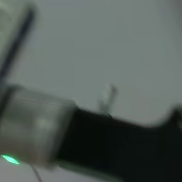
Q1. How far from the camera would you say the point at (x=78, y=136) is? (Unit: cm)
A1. Its depth is about 45.3 cm.

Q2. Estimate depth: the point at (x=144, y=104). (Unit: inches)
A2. Approximately 42.2 in.

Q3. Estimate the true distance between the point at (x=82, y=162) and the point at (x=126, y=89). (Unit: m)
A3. Looks like 0.617 m.

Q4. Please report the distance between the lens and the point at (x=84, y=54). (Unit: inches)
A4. Looks like 40.6 in.

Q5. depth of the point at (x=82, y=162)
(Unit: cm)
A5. Maybe 45.0 cm.

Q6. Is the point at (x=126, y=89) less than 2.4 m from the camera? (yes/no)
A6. Yes.

